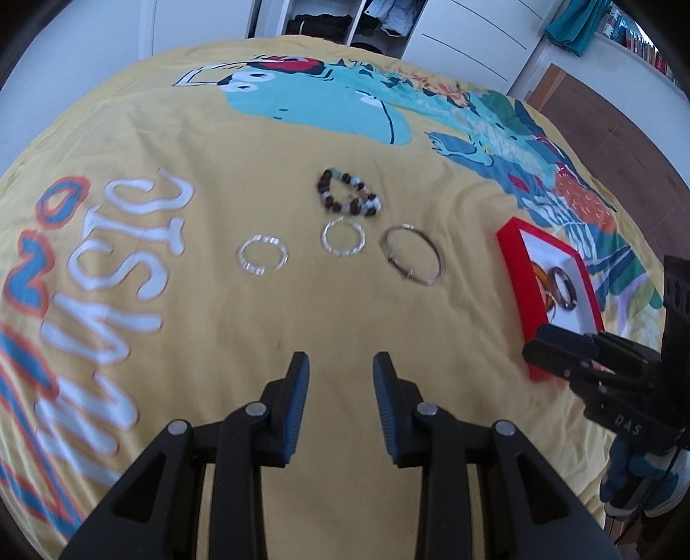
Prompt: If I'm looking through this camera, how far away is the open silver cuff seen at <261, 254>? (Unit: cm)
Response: Roughly 20.4 cm from the viewpoint.

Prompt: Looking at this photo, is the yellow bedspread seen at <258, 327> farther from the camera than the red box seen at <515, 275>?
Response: no

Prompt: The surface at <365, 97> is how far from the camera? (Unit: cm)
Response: 42.8 cm.

